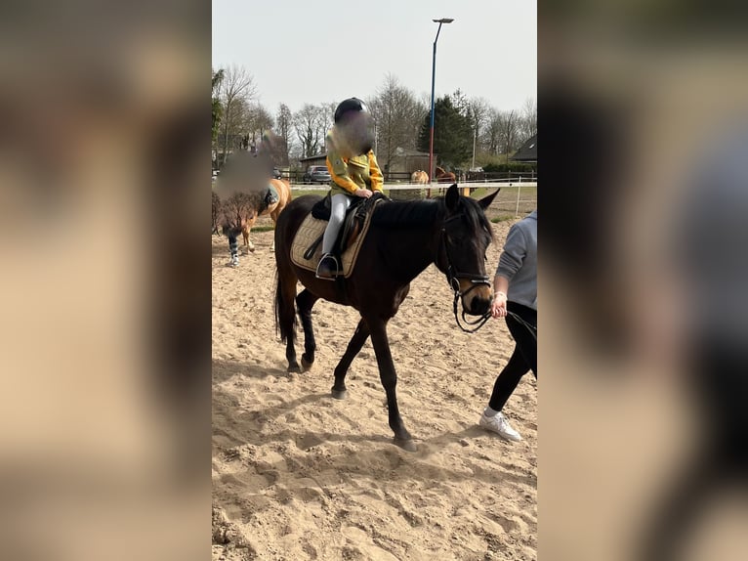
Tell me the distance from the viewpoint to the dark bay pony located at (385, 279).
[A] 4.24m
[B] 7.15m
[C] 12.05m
A
